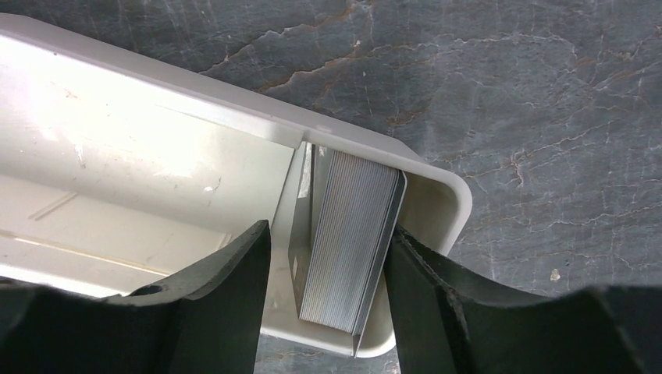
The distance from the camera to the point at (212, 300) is 7.5 cm.
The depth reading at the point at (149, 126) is 17.1 cm.
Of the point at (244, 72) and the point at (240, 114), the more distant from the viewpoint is the point at (244, 72).
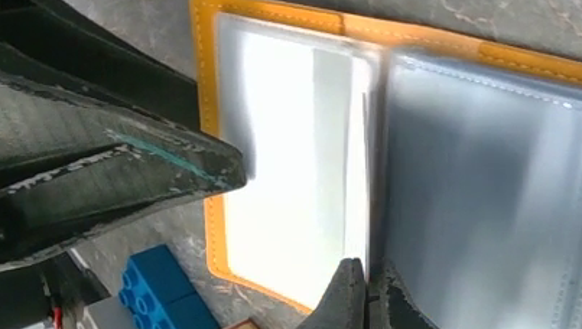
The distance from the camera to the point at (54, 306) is 45.9 cm.
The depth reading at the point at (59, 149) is 19.2 cm.
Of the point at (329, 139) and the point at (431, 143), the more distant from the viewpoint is the point at (329, 139).
